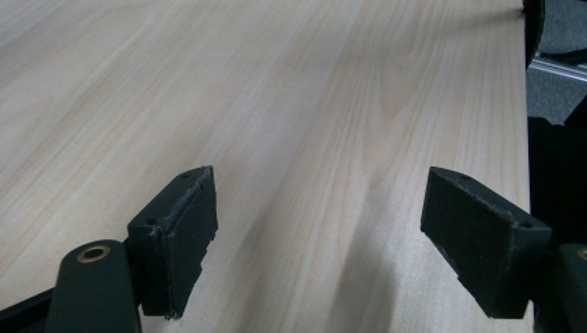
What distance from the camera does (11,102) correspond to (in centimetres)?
15.7

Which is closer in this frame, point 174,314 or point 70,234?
point 174,314

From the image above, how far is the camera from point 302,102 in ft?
0.53

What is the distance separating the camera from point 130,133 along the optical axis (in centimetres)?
15.0

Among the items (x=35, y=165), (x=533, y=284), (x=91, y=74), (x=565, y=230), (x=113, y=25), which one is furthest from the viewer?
(x=565, y=230)

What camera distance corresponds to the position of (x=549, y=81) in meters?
1.13

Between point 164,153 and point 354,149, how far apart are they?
0.09m

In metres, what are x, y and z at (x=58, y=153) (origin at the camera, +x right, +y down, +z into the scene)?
(-0.112, -0.006, 0.143)

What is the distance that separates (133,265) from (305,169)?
0.09 meters

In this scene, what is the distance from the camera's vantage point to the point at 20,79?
6.51 inches

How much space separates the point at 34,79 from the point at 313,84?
0.15 meters

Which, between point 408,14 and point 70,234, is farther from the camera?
point 408,14

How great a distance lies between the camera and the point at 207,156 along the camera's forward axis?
14.5 cm

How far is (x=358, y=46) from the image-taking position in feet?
0.61

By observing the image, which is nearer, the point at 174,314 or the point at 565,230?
the point at 174,314

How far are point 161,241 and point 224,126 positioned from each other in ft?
0.31

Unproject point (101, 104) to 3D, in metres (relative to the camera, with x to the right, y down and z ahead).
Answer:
(-0.101, -0.033, 0.158)

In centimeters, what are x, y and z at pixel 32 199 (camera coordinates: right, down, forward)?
(-11.3, 1.4, 13.1)

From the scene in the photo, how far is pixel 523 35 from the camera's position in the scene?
0.644 ft

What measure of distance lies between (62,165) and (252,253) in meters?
0.10

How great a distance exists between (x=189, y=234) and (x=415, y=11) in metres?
0.21

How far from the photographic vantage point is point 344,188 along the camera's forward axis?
0.452ft

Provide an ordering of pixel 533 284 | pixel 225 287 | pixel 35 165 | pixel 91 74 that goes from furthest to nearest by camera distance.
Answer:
pixel 91 74, pixel 35 165, pixel 225 287, pixel 533 284
